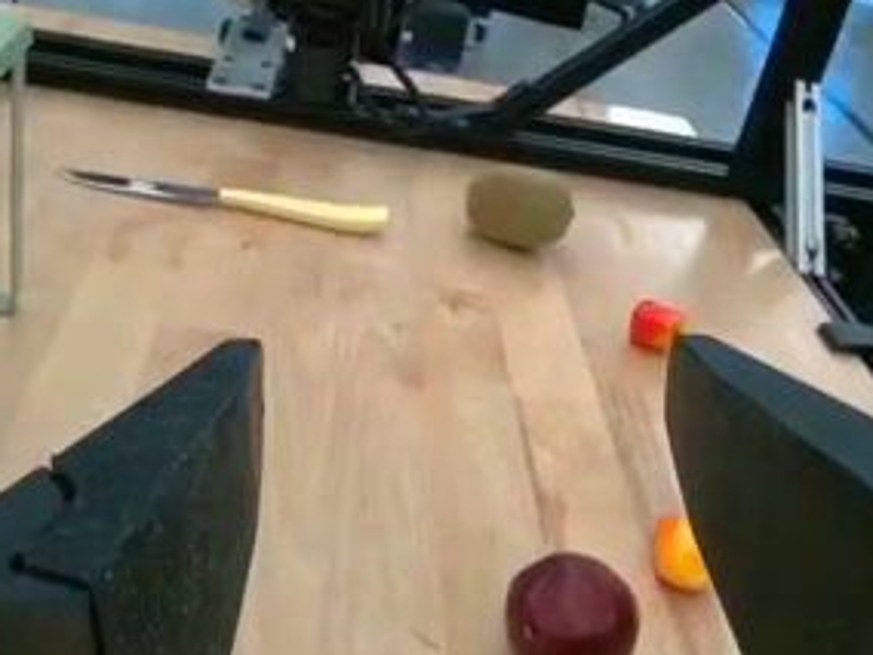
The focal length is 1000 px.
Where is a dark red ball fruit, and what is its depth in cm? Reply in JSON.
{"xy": [567, 607], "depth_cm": 35.1}
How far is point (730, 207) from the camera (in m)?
0.799
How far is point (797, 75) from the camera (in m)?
0.778
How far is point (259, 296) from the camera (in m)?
0.563
